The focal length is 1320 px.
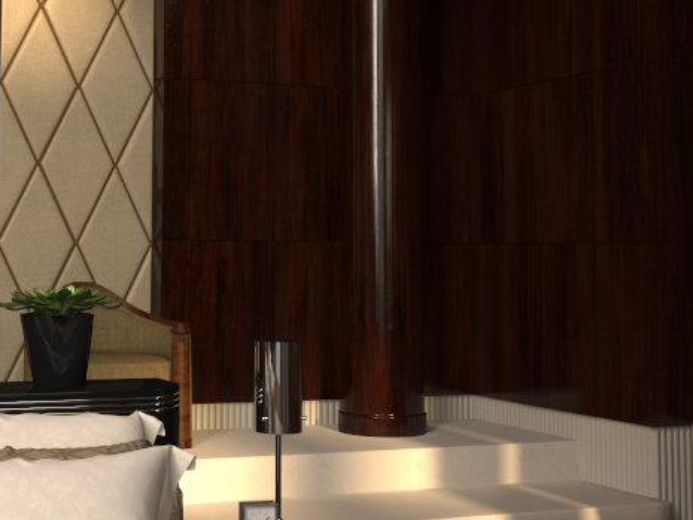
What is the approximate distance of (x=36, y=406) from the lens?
252cm

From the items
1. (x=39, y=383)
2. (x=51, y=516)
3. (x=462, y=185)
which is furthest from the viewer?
(x=462, y=185)

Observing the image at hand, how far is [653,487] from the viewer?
4631 millimetres

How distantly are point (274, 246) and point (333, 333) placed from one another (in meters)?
0.42

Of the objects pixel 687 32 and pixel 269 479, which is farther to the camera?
pixel 687 32

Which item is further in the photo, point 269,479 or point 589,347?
point 589,347

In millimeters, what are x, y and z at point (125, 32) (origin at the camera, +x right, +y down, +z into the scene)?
(-833, -865, 4926)

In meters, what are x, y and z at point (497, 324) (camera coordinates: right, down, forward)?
(0.59, 0.25, 5.37)

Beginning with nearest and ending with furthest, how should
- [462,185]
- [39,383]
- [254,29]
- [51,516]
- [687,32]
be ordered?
[51,516], [39,383], [687,32], [254,29], [462,185]

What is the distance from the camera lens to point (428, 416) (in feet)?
17.9

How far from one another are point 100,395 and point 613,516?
2.35 metres

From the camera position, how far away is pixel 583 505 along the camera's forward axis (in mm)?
4441

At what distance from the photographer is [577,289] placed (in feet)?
16.1

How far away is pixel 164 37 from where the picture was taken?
193 inches

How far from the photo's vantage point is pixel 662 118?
15.2ft

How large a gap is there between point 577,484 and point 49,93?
234cm

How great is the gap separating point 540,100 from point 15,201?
2.01 metres

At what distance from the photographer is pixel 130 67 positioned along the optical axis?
194 inches

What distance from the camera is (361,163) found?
4.93 m

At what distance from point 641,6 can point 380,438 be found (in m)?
1.76

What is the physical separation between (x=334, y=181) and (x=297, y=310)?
531 millimetres

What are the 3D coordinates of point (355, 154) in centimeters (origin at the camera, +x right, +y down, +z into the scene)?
(3, -39, 495)
